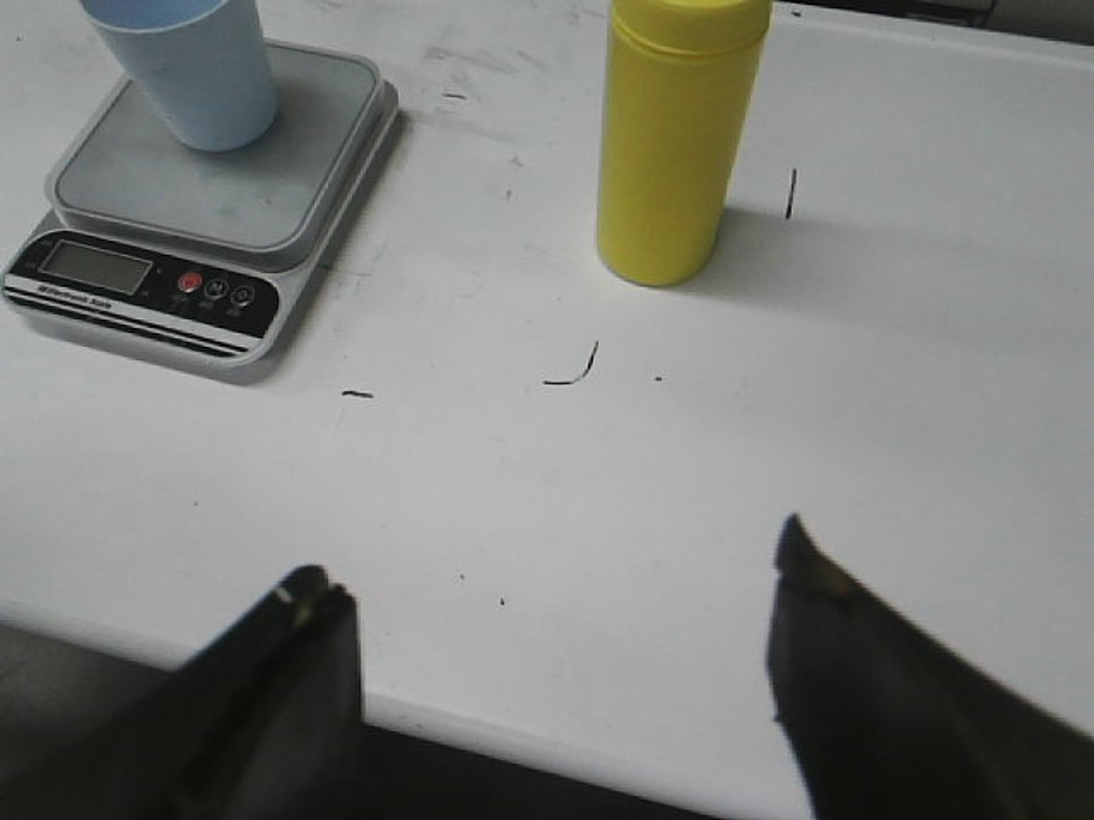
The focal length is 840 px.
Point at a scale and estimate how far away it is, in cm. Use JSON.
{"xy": [176, 255], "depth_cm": 43.0}
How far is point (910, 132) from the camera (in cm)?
49.2
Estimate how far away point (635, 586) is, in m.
0.36
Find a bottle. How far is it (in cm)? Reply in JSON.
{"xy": [681, 55], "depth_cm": 31.6}
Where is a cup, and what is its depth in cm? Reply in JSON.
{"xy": [195, 58], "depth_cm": 38.0}
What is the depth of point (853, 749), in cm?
8.8
